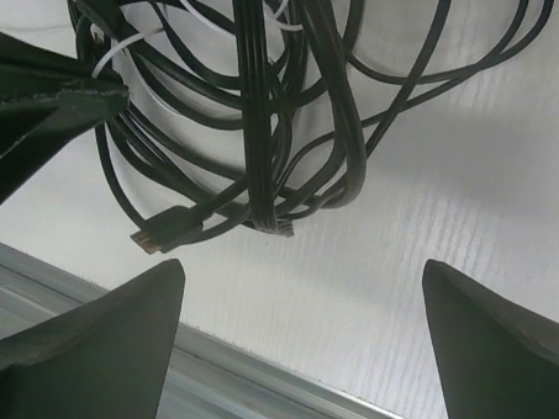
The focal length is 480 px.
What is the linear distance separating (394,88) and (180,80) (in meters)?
0.10

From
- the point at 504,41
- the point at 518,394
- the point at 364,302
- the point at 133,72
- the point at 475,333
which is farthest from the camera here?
the point at 133,72

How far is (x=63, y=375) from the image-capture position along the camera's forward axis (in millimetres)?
80

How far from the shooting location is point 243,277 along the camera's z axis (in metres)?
0.27

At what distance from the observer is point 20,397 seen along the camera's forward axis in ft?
0.23

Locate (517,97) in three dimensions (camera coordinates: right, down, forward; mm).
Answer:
(95, -45, 186)

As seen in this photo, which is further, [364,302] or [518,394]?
[364,302]

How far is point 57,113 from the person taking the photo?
179mm

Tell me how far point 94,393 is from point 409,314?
0.17m

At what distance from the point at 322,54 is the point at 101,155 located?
19.7cm

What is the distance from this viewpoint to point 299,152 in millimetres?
232

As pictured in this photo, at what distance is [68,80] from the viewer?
0.17m

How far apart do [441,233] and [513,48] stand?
0.268 ft

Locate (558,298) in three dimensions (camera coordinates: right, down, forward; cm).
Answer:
(12.0, 3.8, 19.9)

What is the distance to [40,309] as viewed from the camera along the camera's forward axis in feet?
1.19

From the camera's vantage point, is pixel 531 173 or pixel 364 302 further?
pixel 364 302

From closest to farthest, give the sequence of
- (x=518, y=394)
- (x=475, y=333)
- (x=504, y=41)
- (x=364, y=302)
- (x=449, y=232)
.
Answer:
(x=518, y=394)
(x=475, y=333)
(x=504, y=41)
(x=449, y=232)
(x=364, y=302)

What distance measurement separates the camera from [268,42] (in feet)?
0.74

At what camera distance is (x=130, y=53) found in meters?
0.26

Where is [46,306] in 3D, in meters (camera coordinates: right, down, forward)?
(-0.170, 0.070, 0.358)

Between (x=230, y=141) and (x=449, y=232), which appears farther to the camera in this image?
(x=230, y=141)

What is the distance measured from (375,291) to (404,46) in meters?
0.12

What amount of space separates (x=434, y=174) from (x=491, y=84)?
0.04 metres
